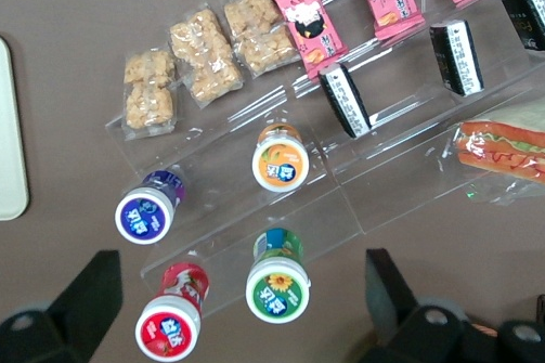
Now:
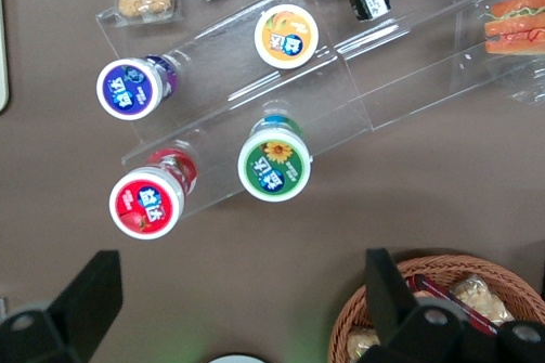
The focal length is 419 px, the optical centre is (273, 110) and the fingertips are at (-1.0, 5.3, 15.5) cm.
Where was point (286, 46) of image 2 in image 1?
[281, 173]
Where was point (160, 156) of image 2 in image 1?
[176, 274]
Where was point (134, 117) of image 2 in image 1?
[151, 241]
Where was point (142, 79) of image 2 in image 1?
[155, 209]
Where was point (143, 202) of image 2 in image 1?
[165, 330]
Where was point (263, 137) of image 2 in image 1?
[266, 270]
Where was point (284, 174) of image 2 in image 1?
[286, 300]
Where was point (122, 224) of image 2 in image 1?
[148, 351]
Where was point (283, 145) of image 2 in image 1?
[284, 277]
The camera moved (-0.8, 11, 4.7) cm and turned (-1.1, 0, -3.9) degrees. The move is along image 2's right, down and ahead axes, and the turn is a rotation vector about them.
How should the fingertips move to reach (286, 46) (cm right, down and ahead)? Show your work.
Match in image 1: (281, 173)
Lens distortion: small
Without the rotation = (281, 173) rotated by (1.1, 0, 3.9) degrees = (277, 165)
Parallax in y = 165 - 46 = 119 px
Pixels from centre = 165 - 110 = 55 px
Depth = (focal length × move down - pixels from centre × move ahead) / parallax = (419 × 11 - 55 × 4.7) / 119 = (4609 - 258.5) / 119 = 4350.5 / 119 = 36.6 cm
Right of the camera = (x - centre x) × depth / focal length = (286 - 273) × 36.6 / 419 = 1.1 cm
Down from the camera = (y - centre y) × depth / focal length = (46 - 110) × 36.6 / 419 = -5.6 cm
Offset = (right, down, depth) - fingertips = (1.1, -5.6, 36.6) - (-1.0, 5.3, 15.5) = (2.1, -10.9, 21.1) cm
Is that point where the fingertips would close? no
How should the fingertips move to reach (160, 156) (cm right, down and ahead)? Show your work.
Match in image 1: (176, 274)
Lens distortion: small
Without the rotation = (176, 274) rotated by (1.1, 0, 3.9) degrees = (166, 258)
Parallax in y = 258 - 156 = 102 px
Pixels from centre = 258 - 110 = 148 px
Depth = (focal length × move down - pixels from centre × move ahead) / parallax = (419 × 11 - 148 × 4.7) / 102 = (4609 - 695.6) / 102 = 3913.4 / 102 = 38.4 cm
Right of the camera = (x - centre x) × depth / focal length = (160 - 273) × 38.4 / 419 = -10.4 cm
Down from the camera = (y - centre y) × depth / focal length = (156 - 110) × 38.4 / 419 = 4.2 cm
Offset = (right, down, depth) - fingertips = (-10.4, 4.2, 38.4) - (-1.0, 5.3, 15.5) = (-9.4, -1.1, 22.9) cm
Is that point where the fingertips would close? no
